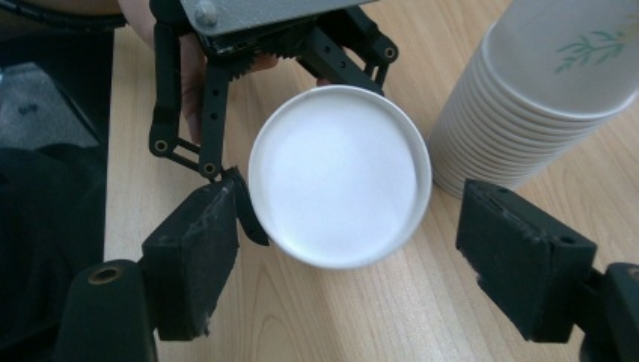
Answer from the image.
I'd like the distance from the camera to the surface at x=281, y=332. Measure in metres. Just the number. 0.196
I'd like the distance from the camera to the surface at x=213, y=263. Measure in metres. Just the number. 0.079
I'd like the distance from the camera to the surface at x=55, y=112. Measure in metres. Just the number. 1.025
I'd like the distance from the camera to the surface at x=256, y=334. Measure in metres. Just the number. 0.196
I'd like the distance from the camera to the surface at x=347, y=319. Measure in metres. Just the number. 0.200
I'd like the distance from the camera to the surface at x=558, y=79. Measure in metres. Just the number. 0.136
